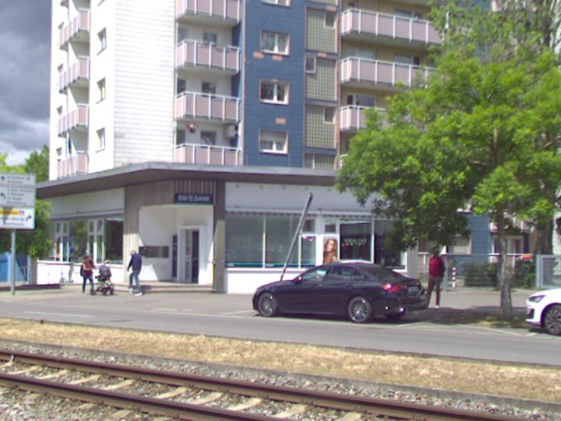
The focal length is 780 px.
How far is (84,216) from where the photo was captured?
37.1 metres

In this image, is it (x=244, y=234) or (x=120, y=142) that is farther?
(x=120, y=142)

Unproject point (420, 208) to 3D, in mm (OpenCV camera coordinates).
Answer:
(3666, -46, 21508)

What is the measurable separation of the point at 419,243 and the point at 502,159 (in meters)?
3.04

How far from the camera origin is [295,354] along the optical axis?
11.8 metres

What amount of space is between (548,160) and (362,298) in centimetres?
533

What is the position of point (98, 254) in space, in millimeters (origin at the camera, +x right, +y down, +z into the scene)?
(-8655, 2036, 36301)

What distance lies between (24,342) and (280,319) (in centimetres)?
909

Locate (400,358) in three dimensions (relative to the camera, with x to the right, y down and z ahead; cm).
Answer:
(174, 213, 1180)

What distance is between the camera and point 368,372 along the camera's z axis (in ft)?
33.6

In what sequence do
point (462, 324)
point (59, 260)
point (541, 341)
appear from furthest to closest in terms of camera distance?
1. point (59, 260)
2. point (462, 324)
3. point (541, 341)

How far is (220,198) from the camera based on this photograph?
1218 inches

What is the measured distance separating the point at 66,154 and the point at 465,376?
1597 inches

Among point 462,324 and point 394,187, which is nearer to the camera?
point 394,187

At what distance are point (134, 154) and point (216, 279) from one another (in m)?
13.5

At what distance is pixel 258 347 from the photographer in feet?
43.5

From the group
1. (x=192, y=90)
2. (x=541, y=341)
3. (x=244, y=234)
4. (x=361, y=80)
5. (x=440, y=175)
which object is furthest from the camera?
(x=361, y=80)

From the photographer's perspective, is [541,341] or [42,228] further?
[42,228]

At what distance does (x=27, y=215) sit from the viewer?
1191 inches

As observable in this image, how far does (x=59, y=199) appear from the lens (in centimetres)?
4010

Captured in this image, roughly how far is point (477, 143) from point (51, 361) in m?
10.9

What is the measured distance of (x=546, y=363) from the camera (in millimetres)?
11972

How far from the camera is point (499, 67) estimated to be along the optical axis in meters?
18.1
